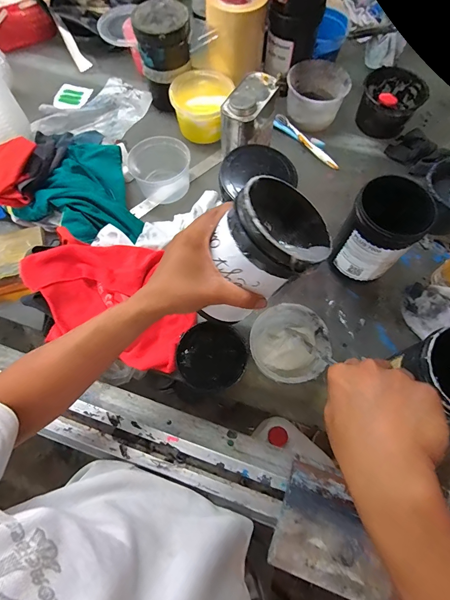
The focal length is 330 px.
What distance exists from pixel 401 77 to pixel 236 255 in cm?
67.3

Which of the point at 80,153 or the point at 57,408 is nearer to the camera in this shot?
the point at 57,408

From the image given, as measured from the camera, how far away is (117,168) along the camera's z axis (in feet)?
2.059

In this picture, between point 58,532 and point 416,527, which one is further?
point 58,532

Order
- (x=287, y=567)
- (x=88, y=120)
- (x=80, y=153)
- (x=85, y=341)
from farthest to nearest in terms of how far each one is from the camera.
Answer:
(x=88, y=120)
(x=80, y=153)
(x=287, y=567)
(x=85, y=341)

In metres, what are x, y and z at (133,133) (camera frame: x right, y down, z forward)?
(-0.202, -0.366, 0.722)

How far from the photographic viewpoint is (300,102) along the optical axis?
0.676 metres

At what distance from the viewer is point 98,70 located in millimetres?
823

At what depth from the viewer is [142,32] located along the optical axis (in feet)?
1.994

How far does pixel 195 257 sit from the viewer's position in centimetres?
34.5

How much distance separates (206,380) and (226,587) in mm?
245

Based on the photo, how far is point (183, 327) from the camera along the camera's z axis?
0.545 metres

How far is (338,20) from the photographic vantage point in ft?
2.448

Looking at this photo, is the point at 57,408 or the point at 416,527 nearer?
the point at 416,527

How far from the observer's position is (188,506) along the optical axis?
407 millimetres

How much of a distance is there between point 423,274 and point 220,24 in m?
0.598

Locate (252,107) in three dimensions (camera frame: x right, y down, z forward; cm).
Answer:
(4.2, -29.4, 50.0)

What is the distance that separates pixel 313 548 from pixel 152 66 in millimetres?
861

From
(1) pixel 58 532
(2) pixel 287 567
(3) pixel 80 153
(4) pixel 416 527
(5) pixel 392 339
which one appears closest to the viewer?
(4) pixel 416 527

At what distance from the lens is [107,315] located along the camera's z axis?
34.4cm

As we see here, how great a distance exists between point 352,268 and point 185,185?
14.18 inches

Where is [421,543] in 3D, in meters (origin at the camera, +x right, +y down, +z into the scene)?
(0.113, 0.140, 0.186)

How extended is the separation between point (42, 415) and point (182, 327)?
0.243m
